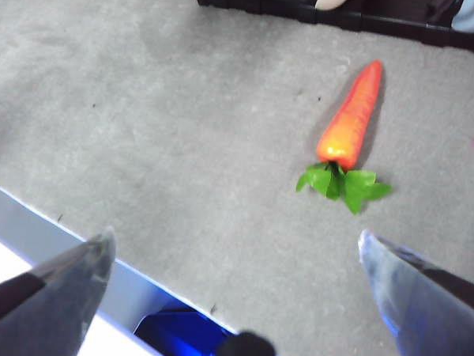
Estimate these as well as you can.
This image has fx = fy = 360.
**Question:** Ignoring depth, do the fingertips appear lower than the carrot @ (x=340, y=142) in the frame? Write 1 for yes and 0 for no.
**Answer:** 1.

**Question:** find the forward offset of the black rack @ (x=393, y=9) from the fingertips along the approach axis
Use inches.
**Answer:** 13.5 inches.

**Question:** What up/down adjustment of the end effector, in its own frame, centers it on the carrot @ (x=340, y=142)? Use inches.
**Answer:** Down: 0.9 inches.

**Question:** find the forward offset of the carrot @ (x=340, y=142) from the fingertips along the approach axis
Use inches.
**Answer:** 8.1 inches.

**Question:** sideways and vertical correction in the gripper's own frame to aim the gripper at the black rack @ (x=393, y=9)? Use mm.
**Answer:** Right: 180 millimeters; up: 97 millimeters.

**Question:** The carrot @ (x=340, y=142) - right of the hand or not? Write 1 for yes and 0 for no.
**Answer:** 1

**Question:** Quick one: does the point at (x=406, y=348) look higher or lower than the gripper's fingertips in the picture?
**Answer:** Lower.

